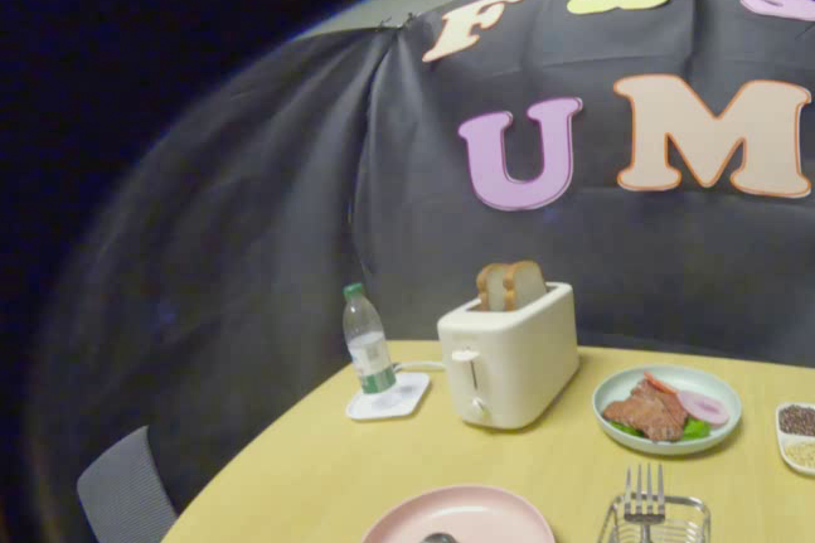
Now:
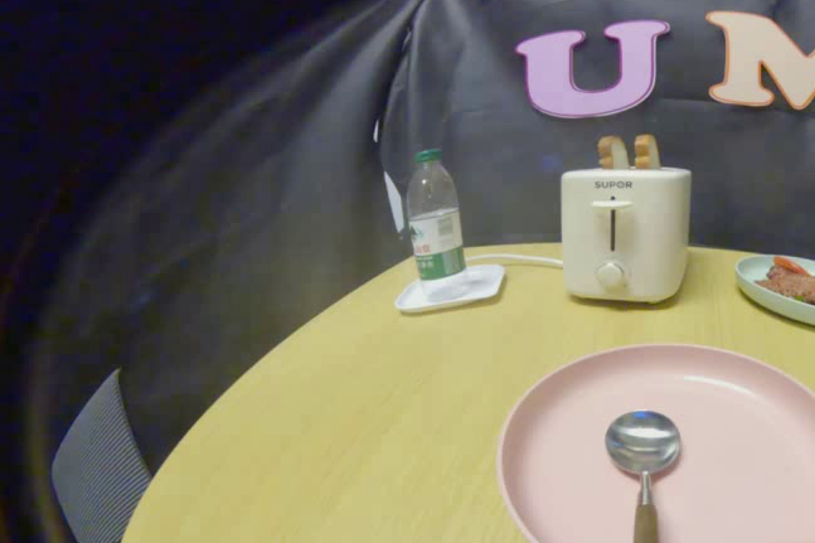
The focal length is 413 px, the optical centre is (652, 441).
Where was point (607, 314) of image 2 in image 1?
[481, 437]
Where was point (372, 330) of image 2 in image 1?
[328, 432]
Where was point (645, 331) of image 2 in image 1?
[503, 455]
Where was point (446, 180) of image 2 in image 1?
[369, 311]
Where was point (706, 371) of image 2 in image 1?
[502, 505]
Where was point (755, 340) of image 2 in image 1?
[578, 467]
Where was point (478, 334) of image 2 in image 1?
[389, 450]
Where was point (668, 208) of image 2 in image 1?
[514, 352]
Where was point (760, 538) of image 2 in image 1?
out of view
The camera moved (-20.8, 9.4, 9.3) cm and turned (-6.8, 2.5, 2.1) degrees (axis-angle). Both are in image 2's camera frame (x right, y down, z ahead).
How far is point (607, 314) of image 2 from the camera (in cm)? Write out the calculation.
Same point in image 1: (481, 437)
Lens distortion: too large to triangulate
Estimated depth: about 41.1 cm
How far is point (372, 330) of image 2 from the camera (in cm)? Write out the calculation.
Same point in image 1: (328, 432)
Lens distortion: too large to triangulate
Estimated depth: about 38.7 cm
